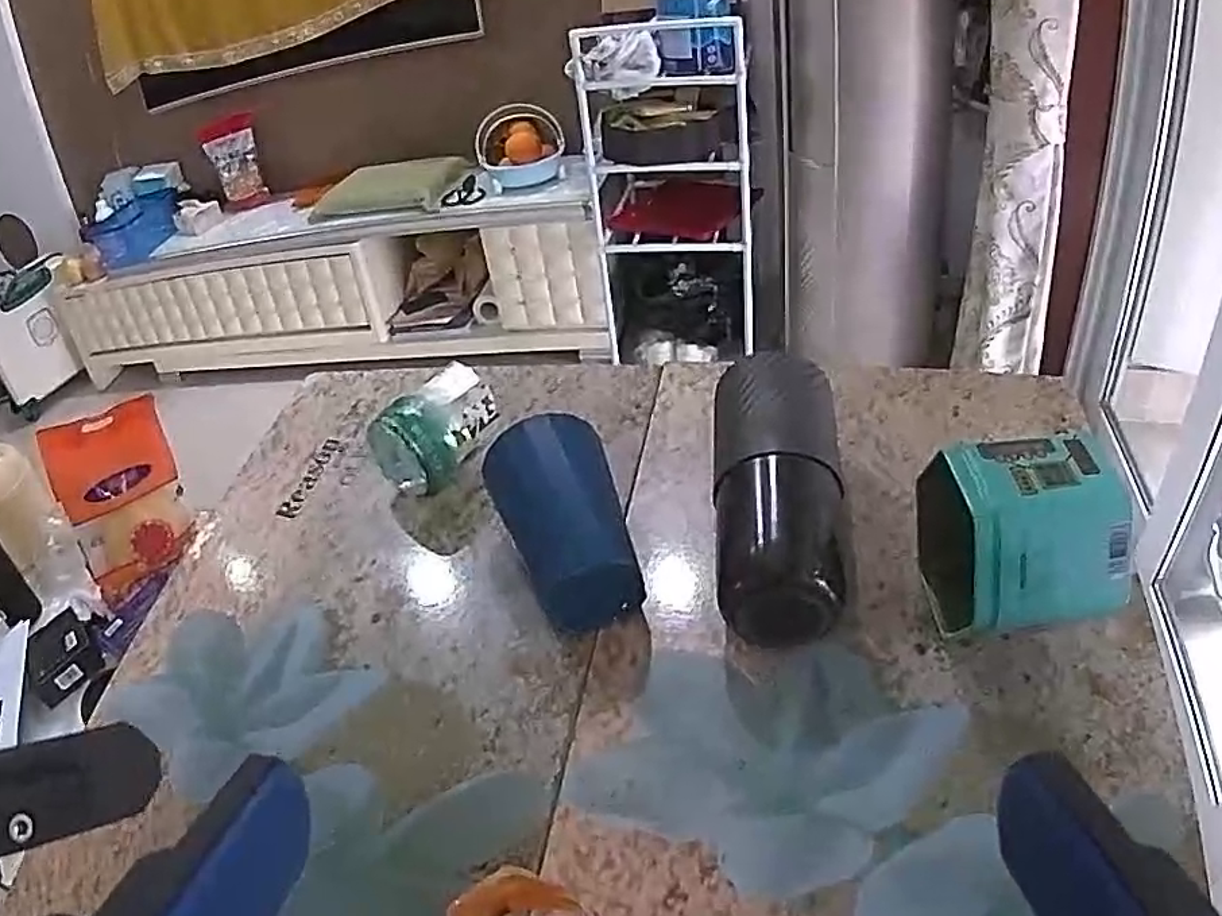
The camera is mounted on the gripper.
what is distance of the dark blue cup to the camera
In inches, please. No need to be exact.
About 18 inches.
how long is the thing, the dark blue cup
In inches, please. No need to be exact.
About 5 inches.
